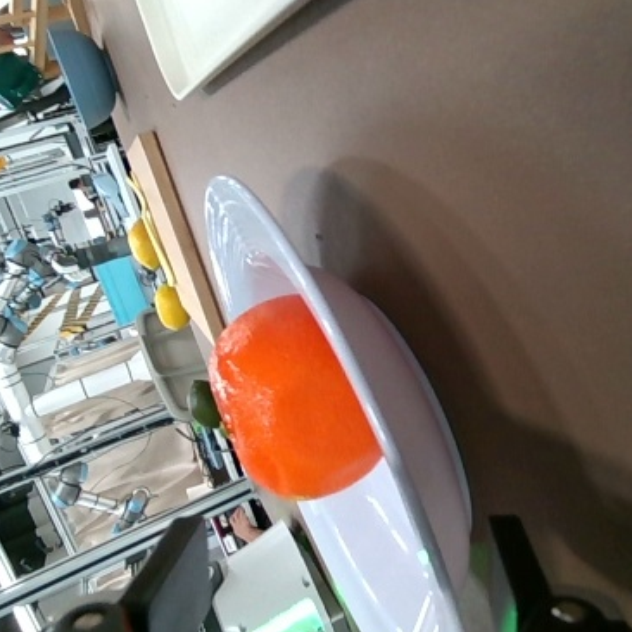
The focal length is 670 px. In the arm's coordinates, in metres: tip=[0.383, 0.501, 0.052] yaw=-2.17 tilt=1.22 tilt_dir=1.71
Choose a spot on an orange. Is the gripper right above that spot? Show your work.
Orange: at (287, 398)
Where the gripper would land: (429, 499)
Gap right in the picture ≈ -0.055 m
Gap up in the picture ≈ -0.012 m, after correcting for the viewing angle (in raw pixels, the point is above the landing spot)
Picture right, in the arm's axes = (cos(yaw), sin(yaw)) = (cos(-2.17), sin(-2.17)) = (-0.564, -0.826)
Picture up, in the arm's axes = (-sin(yaw), cos(yaw)) = (0.826, -0.564)
Move = gap right × picture right + gap up × picture up = -0.055 × (-0.564, -0.826) + (-0.012) × (0.826, -0.564) = (0.021, 0.052) m
Target = tip + move = (0.383, 0.501) + (0.021, 0.052) = (0.404, 0.553) m
Length of the move = √(0.021² + 0.052²) = 0.056 m
Lined up (within 0.02 m)? 0.056 ≥ 0.02, so no
